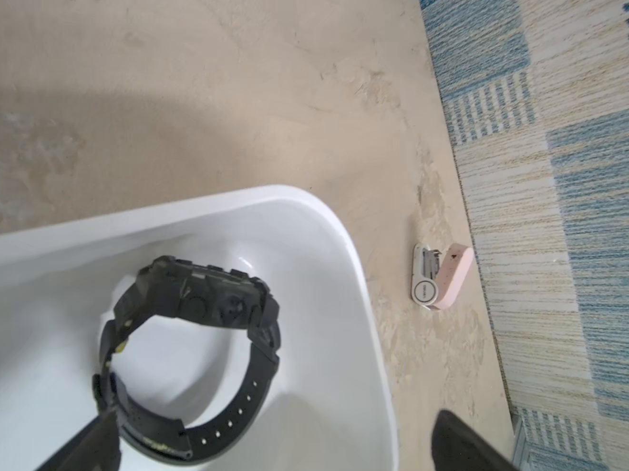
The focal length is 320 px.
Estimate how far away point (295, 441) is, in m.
0.183
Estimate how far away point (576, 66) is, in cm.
37.0
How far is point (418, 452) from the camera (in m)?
0.300
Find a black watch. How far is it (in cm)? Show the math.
Location: (205, 295)
Opposite edges: (147, 454), (222, 270)
Size in the image = √((222 − 147)² + (454 − 270)²) = 199 px
Real size ≈ 7.0 cm
Distance from the camera = focal length × real size ÷ size in the image = 320 × 7.0 ÷ 199 = 11.3 cm
